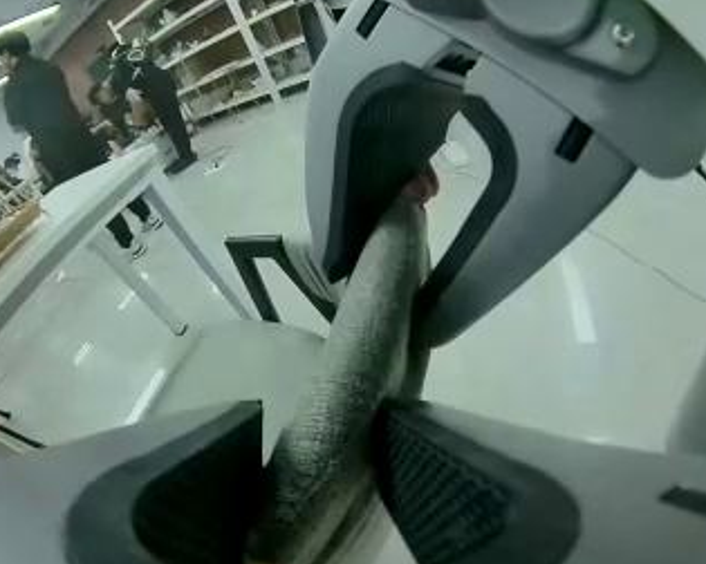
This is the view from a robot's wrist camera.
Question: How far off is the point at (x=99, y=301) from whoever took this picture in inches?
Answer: 70.8 inches

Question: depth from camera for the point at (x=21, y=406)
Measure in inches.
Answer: 52.1 inches

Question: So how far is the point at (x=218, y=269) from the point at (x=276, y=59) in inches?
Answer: 155.6 inches

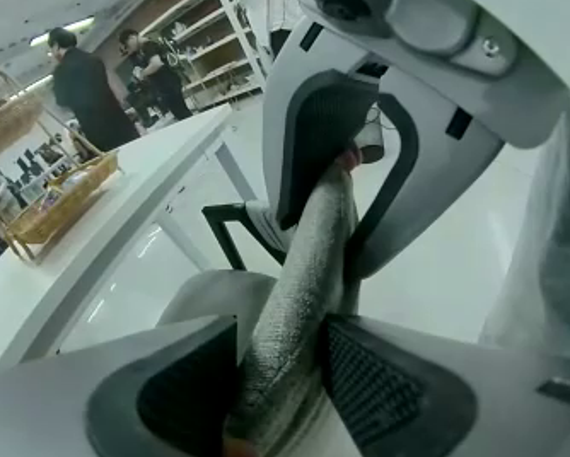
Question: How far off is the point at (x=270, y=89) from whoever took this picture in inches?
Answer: 4.7 inches

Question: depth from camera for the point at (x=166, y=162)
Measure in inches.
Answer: 16.1 inches

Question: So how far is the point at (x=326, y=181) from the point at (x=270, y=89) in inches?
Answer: 2.3 inches

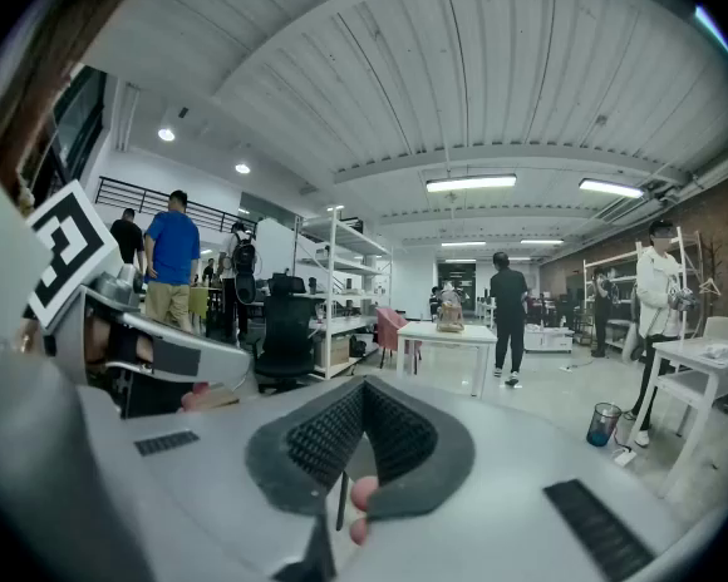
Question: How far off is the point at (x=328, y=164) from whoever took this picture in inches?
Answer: 99.5 inches

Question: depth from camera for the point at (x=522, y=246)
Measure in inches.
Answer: 173.3 inches

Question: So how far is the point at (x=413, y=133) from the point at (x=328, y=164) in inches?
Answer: 53.2 inches

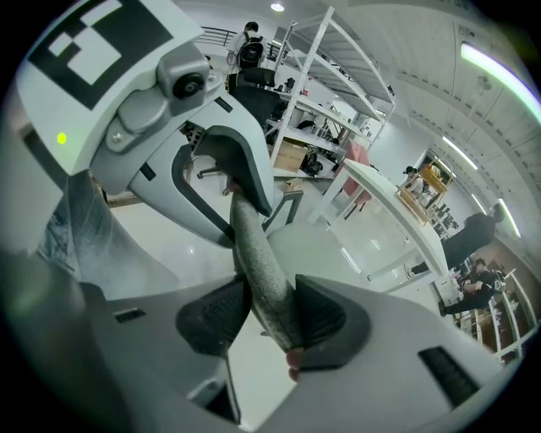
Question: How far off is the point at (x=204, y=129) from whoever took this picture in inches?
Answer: 3.0 inches

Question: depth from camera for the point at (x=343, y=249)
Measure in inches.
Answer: 48.7 inches

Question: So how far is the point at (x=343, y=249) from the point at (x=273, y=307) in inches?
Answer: 56.3 inches

